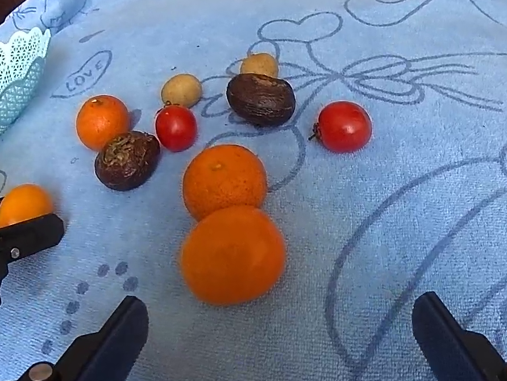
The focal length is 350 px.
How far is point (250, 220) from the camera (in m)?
0.13
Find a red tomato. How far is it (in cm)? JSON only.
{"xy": [344, 126], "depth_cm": 17.2}
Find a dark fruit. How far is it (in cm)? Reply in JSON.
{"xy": [127, 162], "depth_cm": 17.9}
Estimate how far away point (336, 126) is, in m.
0.17
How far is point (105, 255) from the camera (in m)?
0.16
